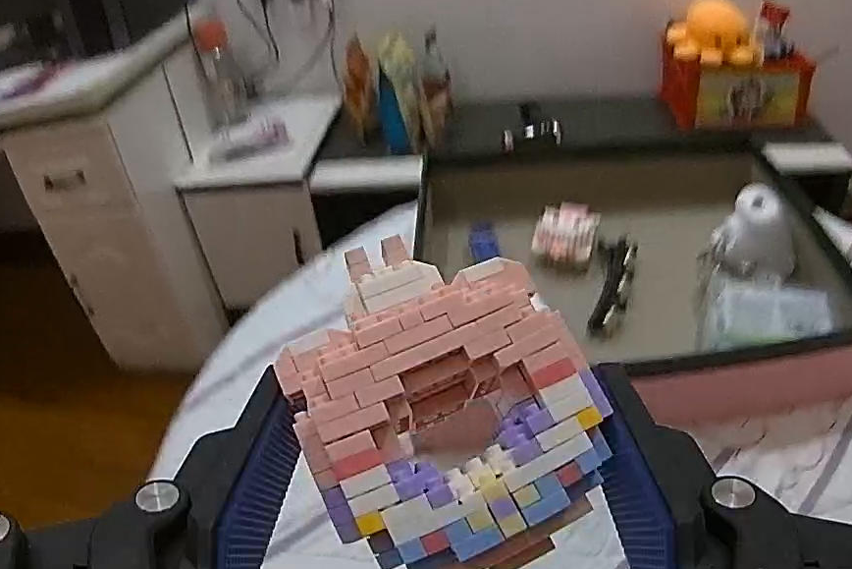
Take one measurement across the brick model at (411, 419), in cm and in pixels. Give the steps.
Real span ≈ 4.9 cm
Opposite edges: (311, 470), (572, 339)
Apparent span = √((572 - 311)² + (470 - 339)²) = 292 px
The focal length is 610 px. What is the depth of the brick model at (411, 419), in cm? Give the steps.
Distance = focal length × real span / apparent span = 610 × 4.9 / 292 = 10.2 cm
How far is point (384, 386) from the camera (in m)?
0.10
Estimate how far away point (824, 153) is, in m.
1.12
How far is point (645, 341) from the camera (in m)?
0.36
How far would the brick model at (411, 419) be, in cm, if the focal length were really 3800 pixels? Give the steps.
Distance = focal length × real span / apparent span = 3800 × 4.9 / 292 = 63.8 cm
